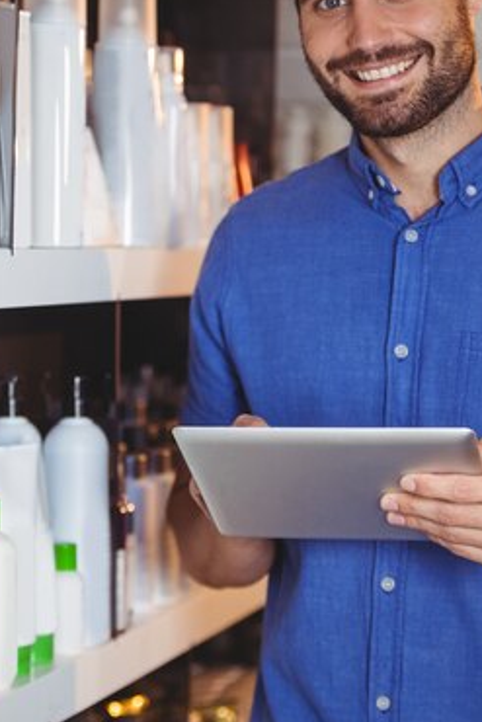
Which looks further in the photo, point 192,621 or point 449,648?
point 192,621

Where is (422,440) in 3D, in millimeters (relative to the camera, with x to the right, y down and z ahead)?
(161, 70, 1516)

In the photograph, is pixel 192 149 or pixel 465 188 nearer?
pixel 465 188

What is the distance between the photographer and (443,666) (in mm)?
1813

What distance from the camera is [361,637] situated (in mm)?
1862

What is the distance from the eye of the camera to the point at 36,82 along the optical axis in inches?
78.0

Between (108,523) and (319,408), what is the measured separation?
1.27 feet

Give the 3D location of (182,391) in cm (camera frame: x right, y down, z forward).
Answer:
(-10, 5, 285)

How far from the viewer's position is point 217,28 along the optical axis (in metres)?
2.85

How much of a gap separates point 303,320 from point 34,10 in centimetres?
49

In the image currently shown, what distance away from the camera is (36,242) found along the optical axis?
6.53 feet

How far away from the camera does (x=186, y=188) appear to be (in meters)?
2.45

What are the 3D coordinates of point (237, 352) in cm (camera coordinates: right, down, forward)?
(0, -1, 201)

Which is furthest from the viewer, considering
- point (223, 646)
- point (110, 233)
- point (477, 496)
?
point (223, 646)

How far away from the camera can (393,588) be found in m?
1.84

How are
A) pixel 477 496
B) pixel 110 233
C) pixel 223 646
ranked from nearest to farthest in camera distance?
pixel 477 496 < pixel 110 233 < pixel 223 646

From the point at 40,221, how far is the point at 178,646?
0.72 meters

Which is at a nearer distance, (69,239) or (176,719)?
(69,239)

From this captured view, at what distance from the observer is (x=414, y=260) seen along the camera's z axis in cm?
187

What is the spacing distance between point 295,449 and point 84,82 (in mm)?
683

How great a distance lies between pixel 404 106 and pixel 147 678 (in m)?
1.00

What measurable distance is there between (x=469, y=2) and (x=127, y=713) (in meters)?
1.14

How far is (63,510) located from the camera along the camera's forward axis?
6.94 ft
